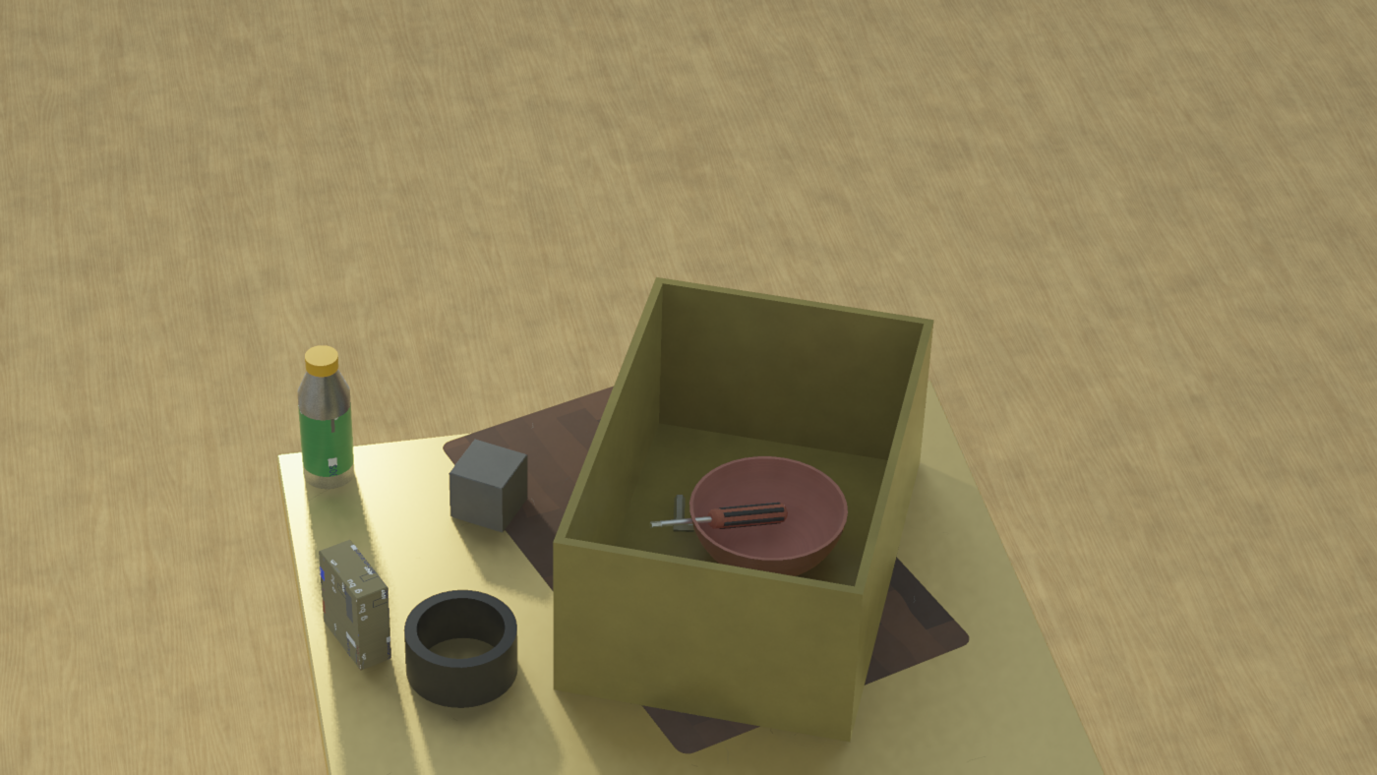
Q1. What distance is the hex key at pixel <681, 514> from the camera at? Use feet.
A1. 8.9

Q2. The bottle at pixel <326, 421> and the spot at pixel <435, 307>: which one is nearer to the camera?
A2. bottle at pixel <326, 421>

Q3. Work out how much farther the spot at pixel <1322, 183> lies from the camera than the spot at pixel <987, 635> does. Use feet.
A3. 6.7

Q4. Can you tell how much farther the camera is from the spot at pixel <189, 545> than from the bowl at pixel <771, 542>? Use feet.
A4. 4.0

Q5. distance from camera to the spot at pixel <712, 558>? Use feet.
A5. 8.8

